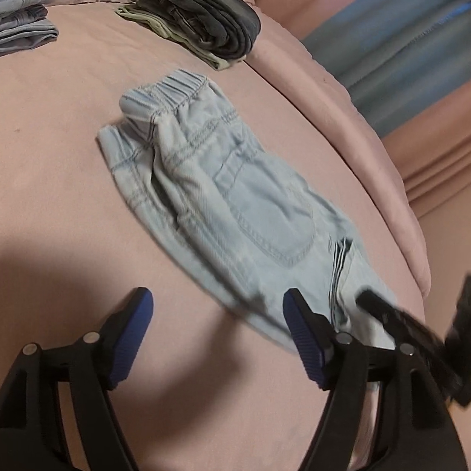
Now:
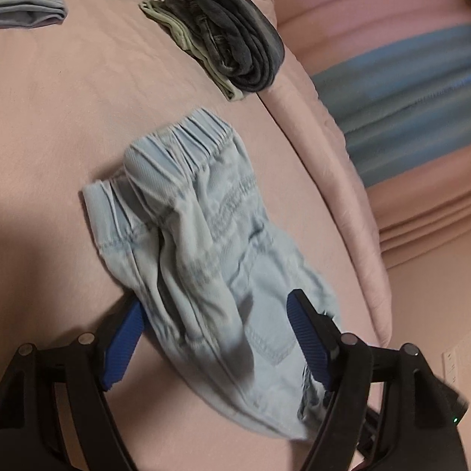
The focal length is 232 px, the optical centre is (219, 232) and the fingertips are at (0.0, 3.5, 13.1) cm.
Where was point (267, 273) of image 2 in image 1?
[258, 179]
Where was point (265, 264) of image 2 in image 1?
[253, 172]
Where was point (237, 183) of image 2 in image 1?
[218, 115]
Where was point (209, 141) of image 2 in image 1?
[187, 88]
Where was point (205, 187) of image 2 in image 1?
[185, 116]
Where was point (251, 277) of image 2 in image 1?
[239, 180]
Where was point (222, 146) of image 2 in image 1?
[198, 90]
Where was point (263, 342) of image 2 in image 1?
[266, 242]
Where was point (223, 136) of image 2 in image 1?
[199, 84]
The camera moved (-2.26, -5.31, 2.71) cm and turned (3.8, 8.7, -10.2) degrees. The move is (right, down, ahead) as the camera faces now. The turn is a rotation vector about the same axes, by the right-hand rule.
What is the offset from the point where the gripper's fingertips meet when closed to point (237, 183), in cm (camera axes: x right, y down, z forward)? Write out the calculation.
Same point in image 1: (218, 115)
Lens distortion: too large to triangulate
Estimated depth: about 14.3 cm
Right of the camera = (x - centre x) * depth / focal length = (237 - 219) * 14.3 / 232 = 1.1 cm
Down from the camera = (y - centre y) * depth / focal length = (183 - 232) * 14.3 / 232 = -3.0 cm
Offset = (right, down, depth) - fingertips = (1.1, -3.0, 14.3) - (0.0, 3.5, 13.1) = (1.1, -6.5, 1.2) cm
If I closed now, would that point be between the fingertips? no
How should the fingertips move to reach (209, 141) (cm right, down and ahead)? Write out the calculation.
Same point in image 1: (187, 88)
Lens distortion: too large to triangulate
Estimated depth: about 12.5 cm
Right of the camera: about -0.6 cm
Down from the camera: about -5.2 cm
Offset = (right, down, depth) - fingertips = (-0.6, -5.2, 12.5) - (0.0, 3.5, 13.1) = (-0.6, -8.7, -0.6) cm
If I closed now, would that point be between the fingertips? no
